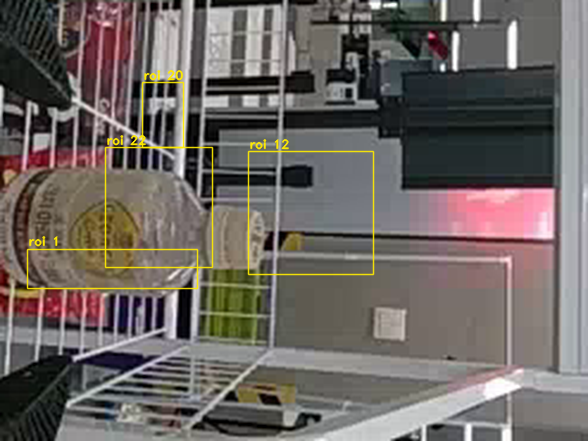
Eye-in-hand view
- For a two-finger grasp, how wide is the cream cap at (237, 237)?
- approx. 2.9 cm
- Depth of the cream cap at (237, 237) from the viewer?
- approx. 24.0 cm
